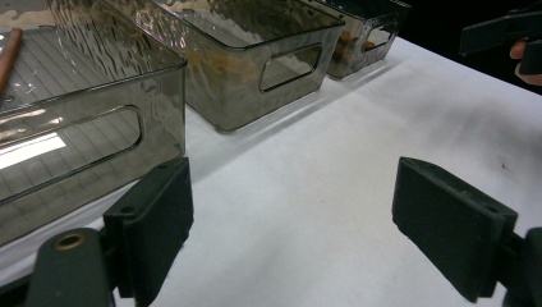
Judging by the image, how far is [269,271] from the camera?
16.0 cm

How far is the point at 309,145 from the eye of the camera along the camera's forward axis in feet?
0.818

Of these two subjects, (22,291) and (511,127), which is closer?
(22,291)

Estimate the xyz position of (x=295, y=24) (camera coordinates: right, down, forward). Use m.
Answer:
(0.028, -0.146, 0.314)

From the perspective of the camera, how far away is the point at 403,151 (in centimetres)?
26.9

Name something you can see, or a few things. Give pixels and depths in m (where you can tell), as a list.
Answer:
- smoky clear bin (82, 120)
- brown stick (10, 51)
- bare white table (332, 159): 0.242 m

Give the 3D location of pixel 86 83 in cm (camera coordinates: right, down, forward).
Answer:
(-16.7, -6.3, 24.9)

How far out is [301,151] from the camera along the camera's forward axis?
0.792 feet

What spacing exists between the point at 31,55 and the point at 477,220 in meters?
0.359

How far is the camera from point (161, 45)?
173mm

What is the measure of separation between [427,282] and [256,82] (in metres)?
0.183

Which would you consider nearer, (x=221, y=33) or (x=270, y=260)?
(x=270, y=260)

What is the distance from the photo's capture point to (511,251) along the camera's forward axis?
0.062 metres

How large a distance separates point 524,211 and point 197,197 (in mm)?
275

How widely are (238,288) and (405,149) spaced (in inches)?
8.23

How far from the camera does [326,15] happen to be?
0.931ft

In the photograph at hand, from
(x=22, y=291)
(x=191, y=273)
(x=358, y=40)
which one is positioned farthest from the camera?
(x=358, y=40)

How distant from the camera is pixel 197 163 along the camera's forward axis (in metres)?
0.210
